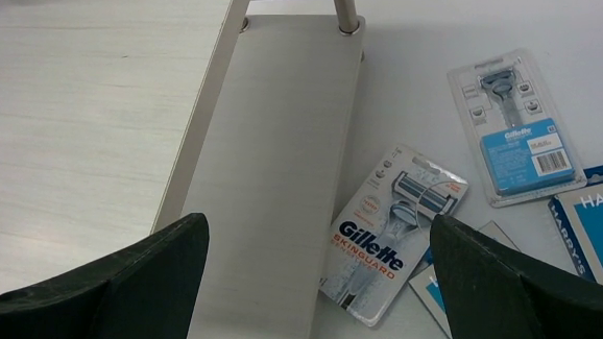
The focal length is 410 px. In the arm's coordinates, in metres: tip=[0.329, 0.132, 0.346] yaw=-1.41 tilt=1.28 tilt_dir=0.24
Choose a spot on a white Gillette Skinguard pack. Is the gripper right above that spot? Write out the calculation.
White Gillette Skinguard pack: at (380, 238)
Going straight down, the gripper lands at: (387, 297)
Offset right in the picture ≈ -0.005 m
Offset up in the picture ≈ 0.065 m
Picture right, in the arm's axes = (cos(yaw), sin(yaw)) = (cos(-1.41), sin(-1.41)) = (0.160, -0.987)
Picture up, in the arm's axes = (-sin(yaw), cos(yaw)) = (0.987, 0.160)
Move = offset right × picture right + offset up × picture up = -0.005 × (0.160, -0.987) + 0.065 × (0.987, 0.160) = (0.063, 0.015) m
Target = tip + move = (0.329, 0.132) + (0.063, 0.015) = (0.392, 0.147) m
Distance to move = √(0.063² + 0.015²) = 0.065 m
Lined up (within 0.02 m)? 0.065 ≥ 0.02, so no
